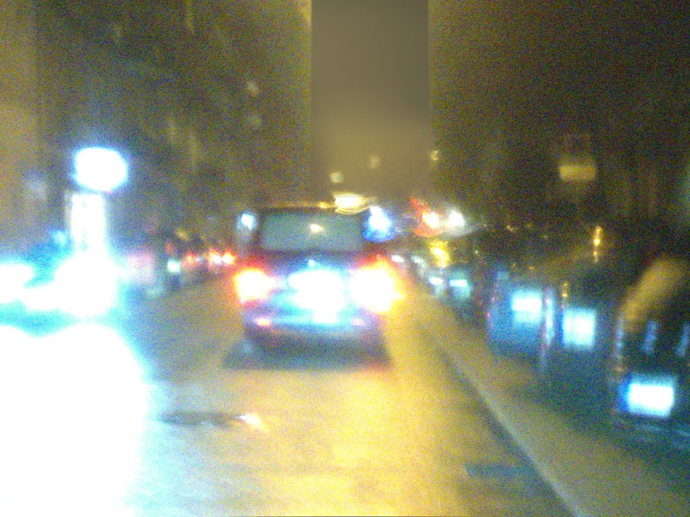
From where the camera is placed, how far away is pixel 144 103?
5709cm

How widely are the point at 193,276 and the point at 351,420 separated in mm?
27678

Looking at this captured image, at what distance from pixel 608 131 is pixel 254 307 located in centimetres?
1690

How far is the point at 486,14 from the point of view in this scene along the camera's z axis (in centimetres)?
3576

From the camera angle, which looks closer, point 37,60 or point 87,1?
point 37,60

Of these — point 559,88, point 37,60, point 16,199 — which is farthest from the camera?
point 37,60

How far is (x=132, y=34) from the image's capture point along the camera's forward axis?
5136cm

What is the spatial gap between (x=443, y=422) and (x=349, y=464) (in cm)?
250

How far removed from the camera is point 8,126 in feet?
115

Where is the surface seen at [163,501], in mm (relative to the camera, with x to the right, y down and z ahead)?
(-1085, 1444, 8841)

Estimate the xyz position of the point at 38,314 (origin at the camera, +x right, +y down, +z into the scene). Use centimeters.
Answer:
(-527, 95, 2541)

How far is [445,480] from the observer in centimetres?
983

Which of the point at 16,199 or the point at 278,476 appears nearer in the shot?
the point at 278,476

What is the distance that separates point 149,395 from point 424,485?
5.84 m

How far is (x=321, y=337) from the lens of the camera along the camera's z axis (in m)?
18.9

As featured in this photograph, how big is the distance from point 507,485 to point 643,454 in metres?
0.92

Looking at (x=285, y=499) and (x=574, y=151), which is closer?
(x=285, y=499)

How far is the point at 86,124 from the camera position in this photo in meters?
43.1

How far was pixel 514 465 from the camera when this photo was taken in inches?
409

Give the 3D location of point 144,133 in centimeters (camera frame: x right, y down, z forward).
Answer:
(-755, -468, 5550)

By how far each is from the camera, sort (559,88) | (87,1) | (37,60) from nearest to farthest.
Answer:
(559,88)
(37,60)
(87,1)

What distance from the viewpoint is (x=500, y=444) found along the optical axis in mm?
11665

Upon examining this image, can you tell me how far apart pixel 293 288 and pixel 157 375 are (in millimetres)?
2894
